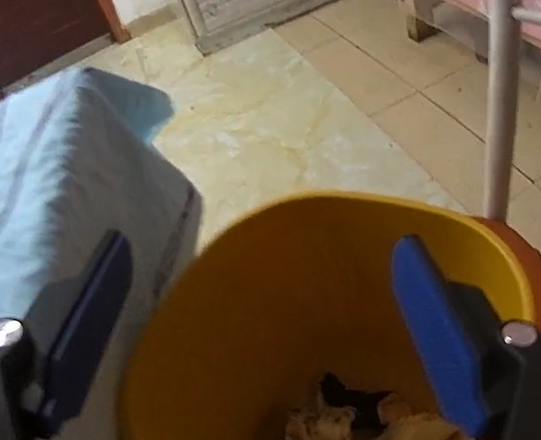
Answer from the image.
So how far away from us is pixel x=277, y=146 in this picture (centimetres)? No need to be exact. about 138 centimetres
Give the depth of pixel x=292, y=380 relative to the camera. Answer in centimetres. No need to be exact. about 43 centimetres
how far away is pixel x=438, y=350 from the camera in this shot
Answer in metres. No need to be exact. about 0.09 metres
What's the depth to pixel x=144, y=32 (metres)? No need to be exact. about 2.28 metres
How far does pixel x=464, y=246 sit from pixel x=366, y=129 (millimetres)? about 1094 millimetres
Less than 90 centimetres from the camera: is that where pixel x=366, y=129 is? no
